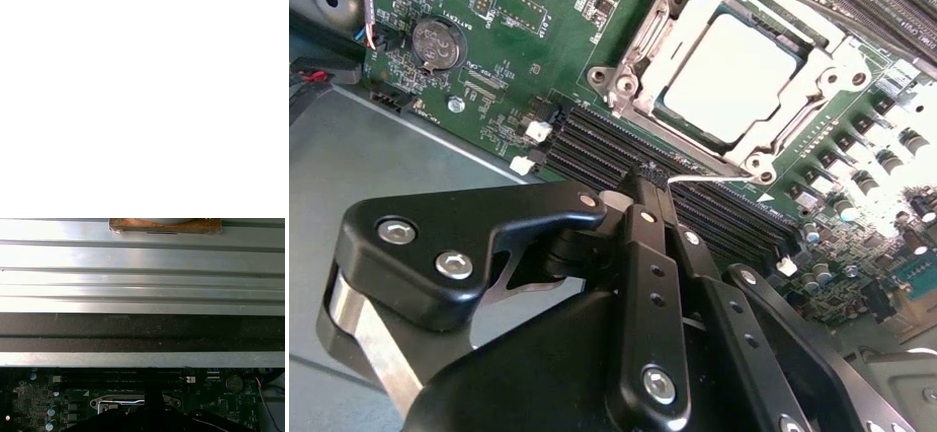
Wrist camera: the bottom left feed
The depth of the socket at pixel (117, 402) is 196 millimeters.
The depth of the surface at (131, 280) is 244 millimeters.
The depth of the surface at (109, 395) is 198 millimeters.
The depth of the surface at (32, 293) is 239 millimeters.
